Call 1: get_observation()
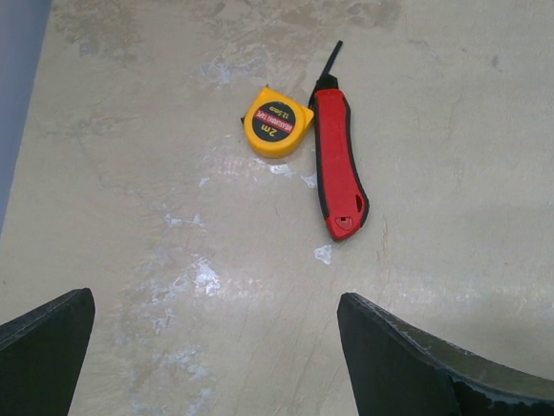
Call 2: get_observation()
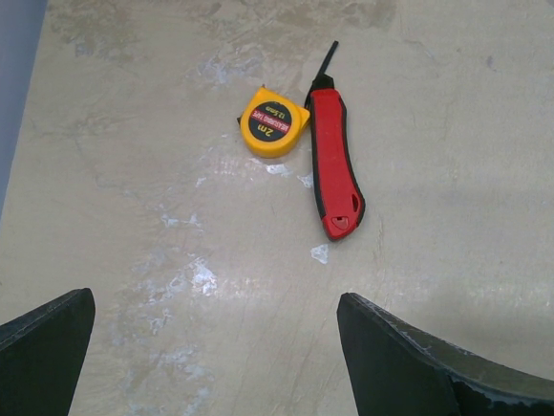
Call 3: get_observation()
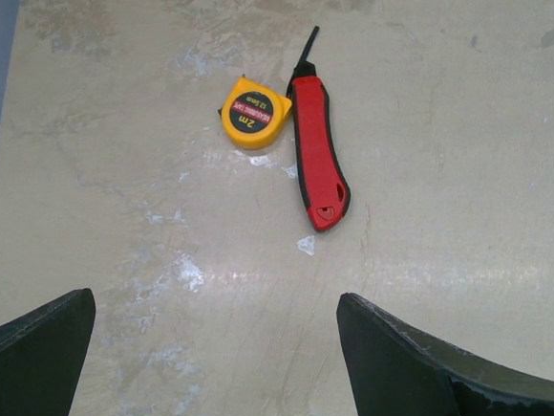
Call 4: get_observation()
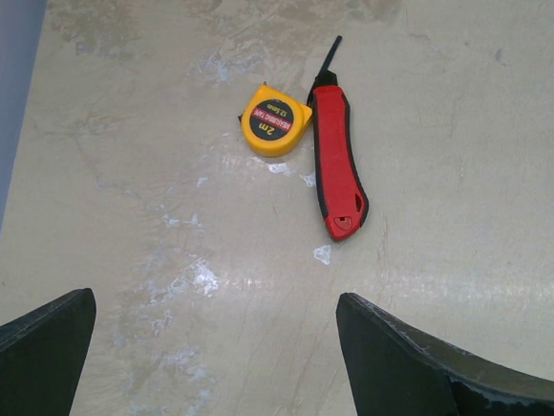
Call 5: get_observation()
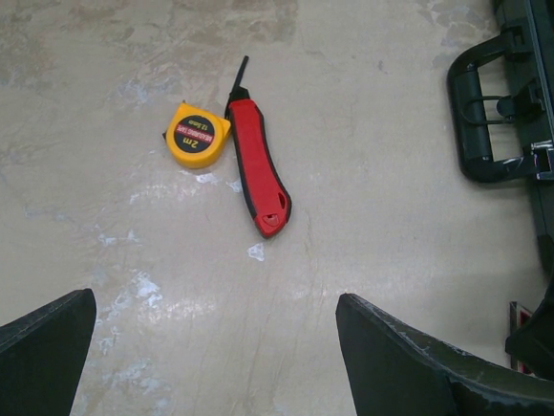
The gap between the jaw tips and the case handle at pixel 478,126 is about 36 cm.
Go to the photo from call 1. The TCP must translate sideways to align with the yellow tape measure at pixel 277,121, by 5 cm right.
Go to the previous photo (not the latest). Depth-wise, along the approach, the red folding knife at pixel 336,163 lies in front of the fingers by 20 cm.
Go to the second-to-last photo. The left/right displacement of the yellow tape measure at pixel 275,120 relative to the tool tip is 4 cm right.
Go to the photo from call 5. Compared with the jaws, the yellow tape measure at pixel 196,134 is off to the left.
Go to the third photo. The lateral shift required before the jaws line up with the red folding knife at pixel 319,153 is 8 cm right.
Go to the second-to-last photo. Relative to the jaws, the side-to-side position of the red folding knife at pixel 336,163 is 9 cm right.
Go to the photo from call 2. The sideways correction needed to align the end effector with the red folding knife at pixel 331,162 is 9 cm right.
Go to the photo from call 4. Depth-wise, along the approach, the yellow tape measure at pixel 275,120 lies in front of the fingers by 24 cm.
